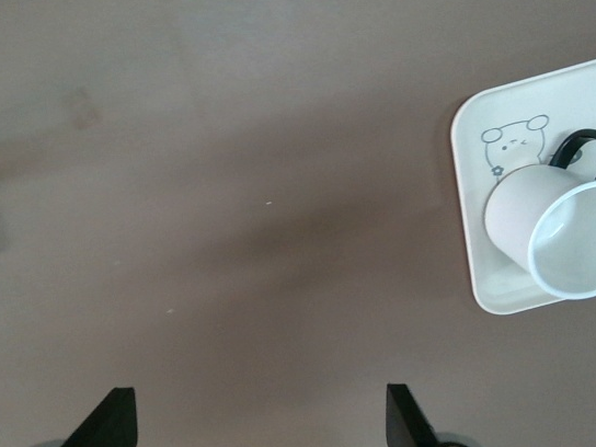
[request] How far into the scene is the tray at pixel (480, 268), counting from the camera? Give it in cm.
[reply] Approx. 41.2 centimetres.
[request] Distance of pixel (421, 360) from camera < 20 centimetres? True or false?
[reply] False.
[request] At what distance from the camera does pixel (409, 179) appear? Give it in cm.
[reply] Approx. 38.4 centimetres.
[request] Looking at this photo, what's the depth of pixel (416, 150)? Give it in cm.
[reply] Approx. 37.6 centimetres.
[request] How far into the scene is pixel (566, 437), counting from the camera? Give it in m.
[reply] Approx. 0.491 metres.
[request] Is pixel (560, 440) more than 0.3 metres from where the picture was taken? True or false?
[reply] True.
